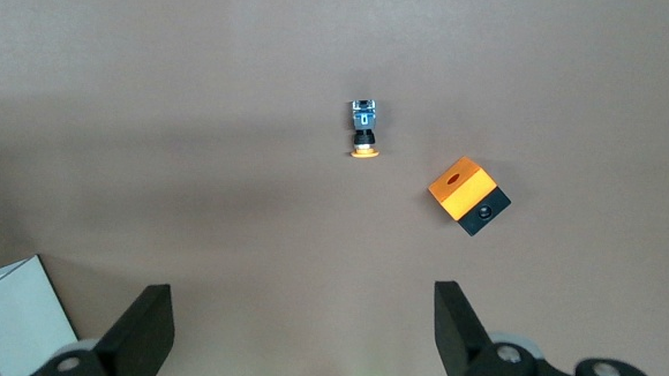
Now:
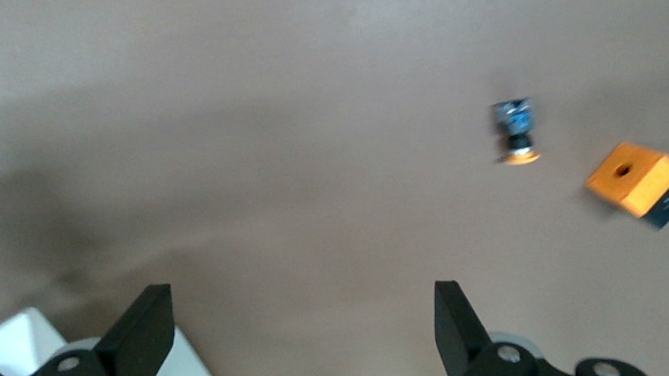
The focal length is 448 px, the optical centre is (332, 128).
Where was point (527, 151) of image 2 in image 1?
[369, 147]
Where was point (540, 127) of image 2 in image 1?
[387, 128]
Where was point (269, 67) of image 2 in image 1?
[154, 38]
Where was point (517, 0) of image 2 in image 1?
[379, 13]
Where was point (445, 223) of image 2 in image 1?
[296, 203]
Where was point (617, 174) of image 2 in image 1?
[449, 181]
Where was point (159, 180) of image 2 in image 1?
[47, 122]
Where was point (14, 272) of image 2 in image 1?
out of view
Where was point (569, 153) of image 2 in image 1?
[415, 158]
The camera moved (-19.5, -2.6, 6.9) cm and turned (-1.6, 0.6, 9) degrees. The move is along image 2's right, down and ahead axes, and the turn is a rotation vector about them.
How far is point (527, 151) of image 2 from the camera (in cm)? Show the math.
Same point in image 1: (369, 147)
Lens distortion: small
Corrected for the turn = (369, 147) rotated by (1.6, -0.6, -9) degrees = (366, 129)
Parallax in x = 366 − 527 = -161 px
Pixels from centre = 366 − 332 = 34 px
Depth = (focal length × move right − pixels from centre × move ahead) / parallax = (448 × (-19.5) − 34 × 6.9) / (-161) = (-8736 − 234.6) / (-161) = -8970.6 / (-161) = 55.7 cm
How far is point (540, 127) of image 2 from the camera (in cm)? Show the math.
Same point in image 1: (387, 128)
Lens distortion: small
Corrected for the turn = (387, 128) rotated by (1.6, -0.6, -9) degrees = (381, 107)
Parallax in x = 381 − 540 = -159 px
Pixels from centre = 381 − 332 = 49 px
Depth = (focal length × move right − pixels from centre × move ahead) / parallax = (448 × (-19.5) − 49 × 6.9) / (-159) = (-8736 − 338.1) / (-159) = -9074.1 / (-159) = 57.1 cm
